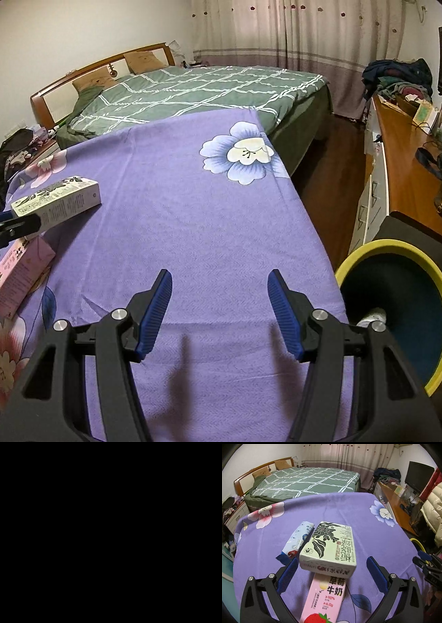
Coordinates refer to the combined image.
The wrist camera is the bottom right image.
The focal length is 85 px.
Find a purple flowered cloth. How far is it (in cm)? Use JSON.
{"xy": [373, 540], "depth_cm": 20.4}
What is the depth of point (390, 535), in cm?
22.1
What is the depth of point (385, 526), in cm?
24.4
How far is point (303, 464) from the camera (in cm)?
220.0
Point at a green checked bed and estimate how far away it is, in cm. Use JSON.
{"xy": [307, 481], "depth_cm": 91.0}
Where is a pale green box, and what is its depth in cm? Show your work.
Location: (332, 545)
Edges: (305, 544), (355, 554)
Apparent span = sqrt((355 - 305)^2 + (554 - 544)^2) = 51 px
Real span: about 7.0 cm
Depth = focal length * real span / apparent span = 85 * 7.0 / 51 = 11.7 cm
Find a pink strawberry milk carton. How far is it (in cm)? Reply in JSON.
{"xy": [323, 599], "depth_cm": 9.0}
